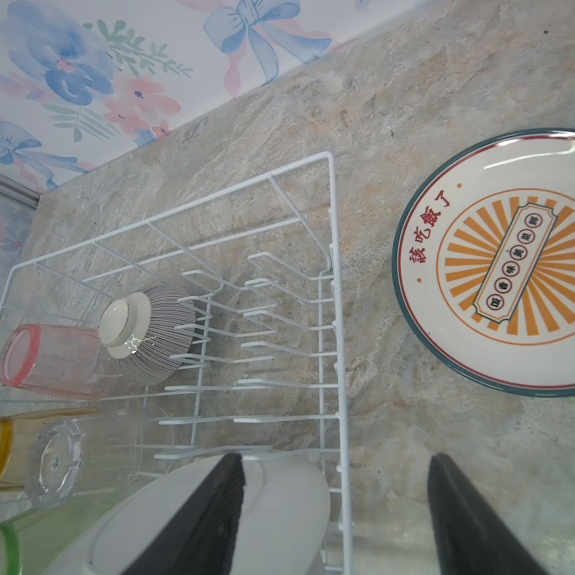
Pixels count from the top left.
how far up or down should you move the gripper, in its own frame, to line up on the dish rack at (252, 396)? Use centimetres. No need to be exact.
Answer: down: 16 cm
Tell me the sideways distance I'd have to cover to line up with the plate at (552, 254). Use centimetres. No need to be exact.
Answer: right: 17 cm
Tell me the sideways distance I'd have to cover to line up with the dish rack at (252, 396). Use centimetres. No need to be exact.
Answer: left: 8 cm
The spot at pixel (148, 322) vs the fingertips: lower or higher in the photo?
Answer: higher
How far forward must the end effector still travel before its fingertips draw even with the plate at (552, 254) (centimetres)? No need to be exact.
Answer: 17 cm
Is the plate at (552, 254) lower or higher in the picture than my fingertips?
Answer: higher
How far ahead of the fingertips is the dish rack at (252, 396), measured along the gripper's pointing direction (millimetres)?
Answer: 198 mm
